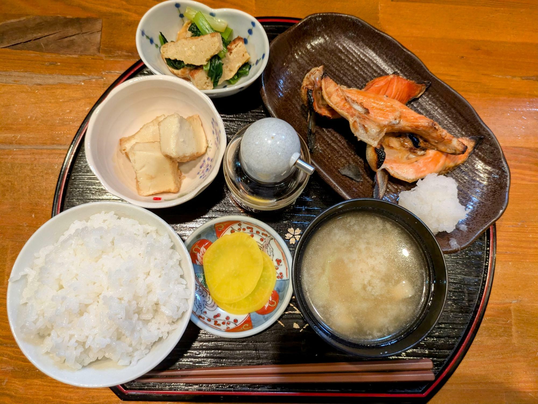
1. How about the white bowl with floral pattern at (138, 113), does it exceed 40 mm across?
Yes
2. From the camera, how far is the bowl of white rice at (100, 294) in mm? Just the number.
230
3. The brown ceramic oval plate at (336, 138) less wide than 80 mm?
No
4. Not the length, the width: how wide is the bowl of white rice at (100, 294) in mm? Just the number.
121
